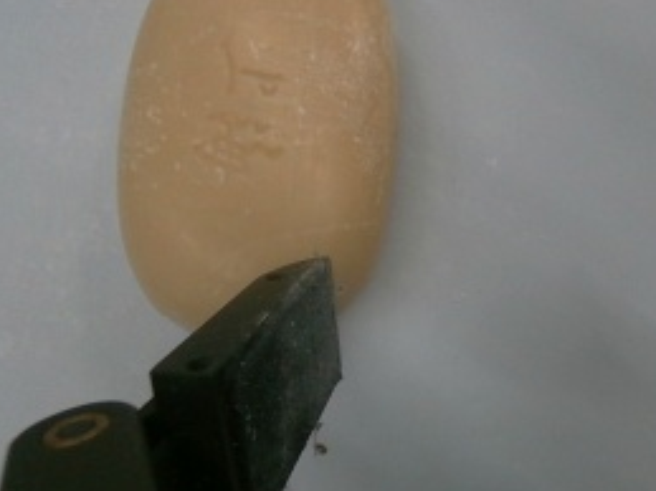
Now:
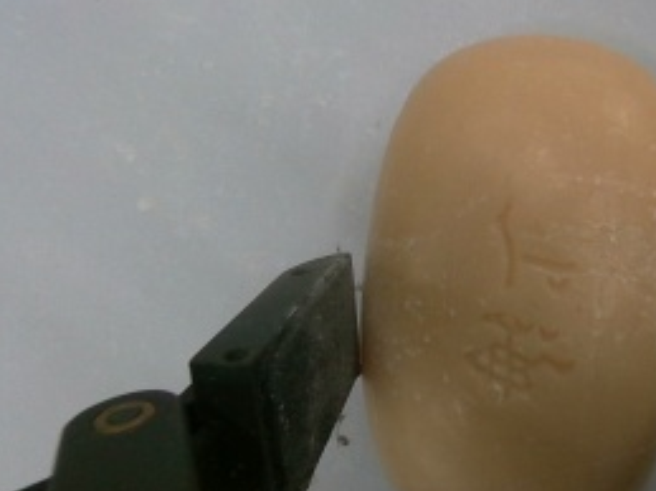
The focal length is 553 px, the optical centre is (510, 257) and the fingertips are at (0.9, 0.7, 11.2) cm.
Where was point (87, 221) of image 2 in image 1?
out of view
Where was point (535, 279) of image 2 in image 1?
[250, 86]
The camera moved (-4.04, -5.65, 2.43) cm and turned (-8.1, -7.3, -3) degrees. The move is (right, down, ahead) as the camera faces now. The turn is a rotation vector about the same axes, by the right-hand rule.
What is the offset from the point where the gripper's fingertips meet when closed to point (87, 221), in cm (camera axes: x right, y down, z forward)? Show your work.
Match in image 1: out of view, so can't triangulate
Depth ≈ 12.0 cm
Right of the camera = (x - centre x) * depth / focal length = (87 - 510) * 12.0 / 553 = -9.2 cm
Down from the camera = (y - centre y) * depth / focal length = (221 - 257) * 12.0 / 553 = -0.8 cm
Offset = (right, down, depth) - fingertips = (-9.2, -0.8, 12.0) - (0.9, 0.7, 11.2) = (-10.1, -1.5, 0.8) cm
Between the fingers? no
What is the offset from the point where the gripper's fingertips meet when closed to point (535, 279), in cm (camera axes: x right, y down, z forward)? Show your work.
Match in image 1: (250, 86)
Lens distortion: small
With the camera's turn undone = (250, 86) rotated by (8.1, 7.3, 3) degrees = (331, -5)
Shift in y = -5 - 279 = -284 px
Pixels from centre = -5 - 257 = -262 px
Depth = (focal length * move down - pixels from centre * move ahead) / shift = (553 * (-5.65) - (-262) * 2.43) / (-284) = (-3124.45 - (-636.66)) / (-284) = -2487.79 / (-284) = 8.8 cm
Right of the camera = (x - centre x) * depth / focal length = (535 - 510) * 8.8 / 553 = 0.4 cm
Down from the camera = (y - centre y) * depth / focal length = (279 - 257) * 8.8 / 553 = 0.4 cm
Offset = (right, down, depth) - fingertips = (0.4, 0.4, 8.8) - (0.9, 0.7, 11.2) = (-0.5, -0.3, -2.4) cm
Between the fingers? maybe
